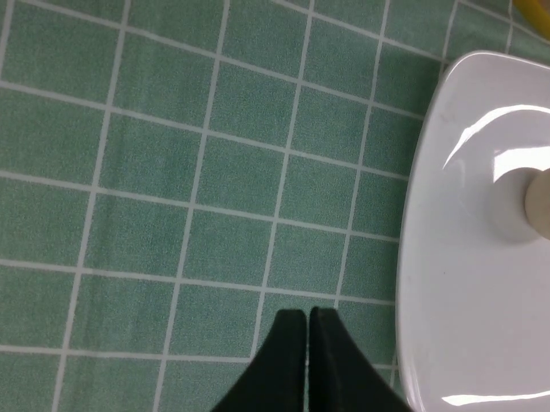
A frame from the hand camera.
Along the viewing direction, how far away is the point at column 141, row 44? 25.6 centimeters
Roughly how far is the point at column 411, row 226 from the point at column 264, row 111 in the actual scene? 11.1 centimeters
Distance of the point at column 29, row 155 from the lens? 23.8 centimeters
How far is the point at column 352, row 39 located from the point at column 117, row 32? 13.2 centimeters
